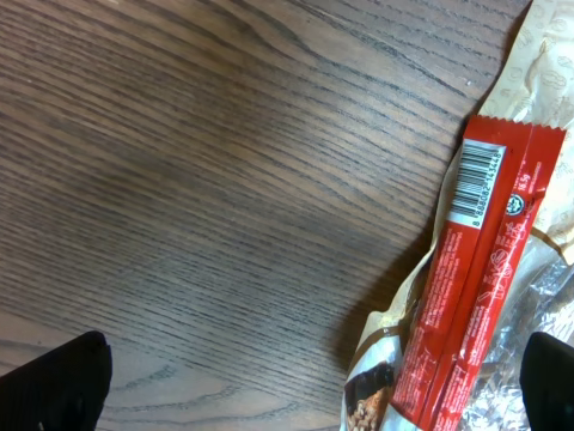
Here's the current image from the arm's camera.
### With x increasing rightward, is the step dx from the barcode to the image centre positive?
no

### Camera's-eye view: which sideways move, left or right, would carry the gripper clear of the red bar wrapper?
left

